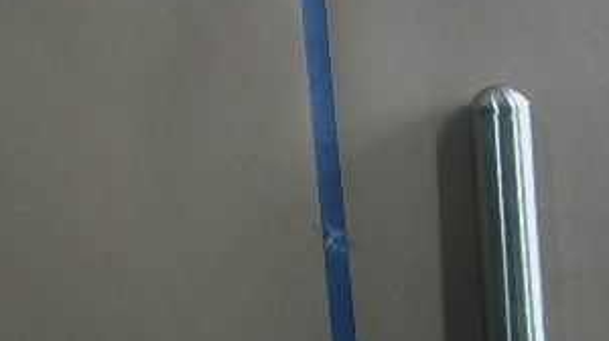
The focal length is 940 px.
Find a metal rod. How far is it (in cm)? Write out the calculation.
Location: (504, 126)
Opposite edges: (486, 309), (542, 306)
Apparent size = √((542 - 486)² + (309 - 306)²) = 56 px
Physical size ≈ 2.2 cm
Distance = focal length × physical size / apparent size = 940 × 2.2 / 56 = 36.9 cm
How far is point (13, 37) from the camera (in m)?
0.380
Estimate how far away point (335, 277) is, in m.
0.383
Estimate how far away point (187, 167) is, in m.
0.382
